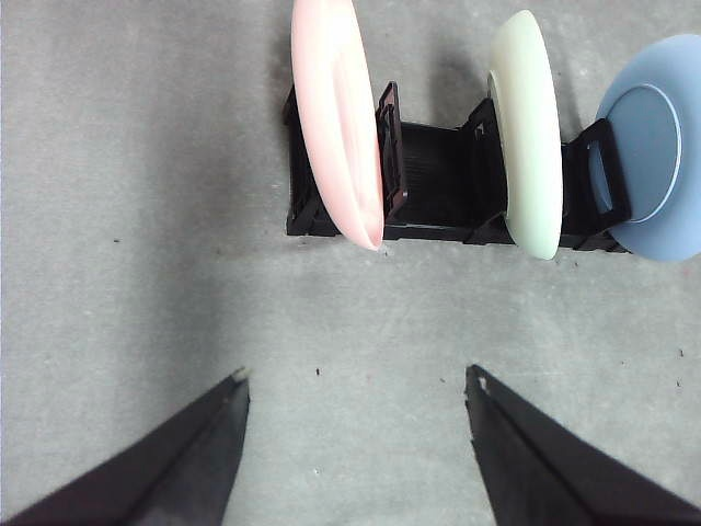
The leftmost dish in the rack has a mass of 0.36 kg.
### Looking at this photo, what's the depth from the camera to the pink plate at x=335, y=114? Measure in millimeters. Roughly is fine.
280 millimetres

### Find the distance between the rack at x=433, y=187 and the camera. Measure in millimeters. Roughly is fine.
468 millimetres

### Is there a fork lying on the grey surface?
No, there is no fork on the grey surface.

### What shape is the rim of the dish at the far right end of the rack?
The rim of that dish is round.

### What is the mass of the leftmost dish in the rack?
The leftmost dish has a mass of 0.36 kg.

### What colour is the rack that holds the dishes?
The rack is black.

